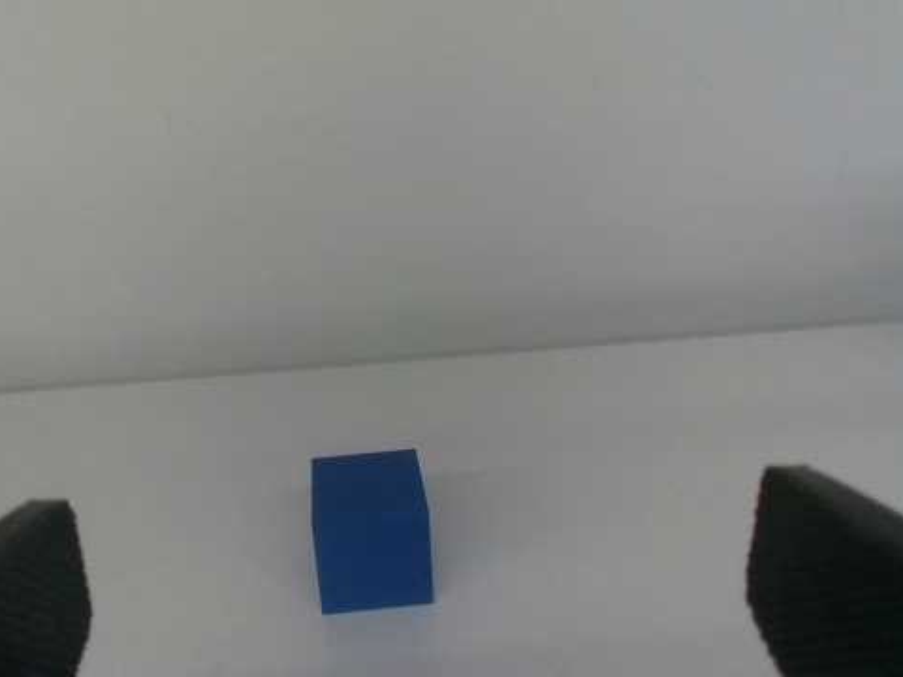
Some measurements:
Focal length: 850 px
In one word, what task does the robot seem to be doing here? Grasping
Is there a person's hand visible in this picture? No, there is no hand visible in the picture.
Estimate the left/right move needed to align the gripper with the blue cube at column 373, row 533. Left by 0.007 m.
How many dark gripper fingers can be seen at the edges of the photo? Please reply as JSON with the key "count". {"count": 2}
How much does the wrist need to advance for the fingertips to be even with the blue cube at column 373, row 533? 0.202 m.
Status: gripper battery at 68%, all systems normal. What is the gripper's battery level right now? The gripper's battery is at 68%.
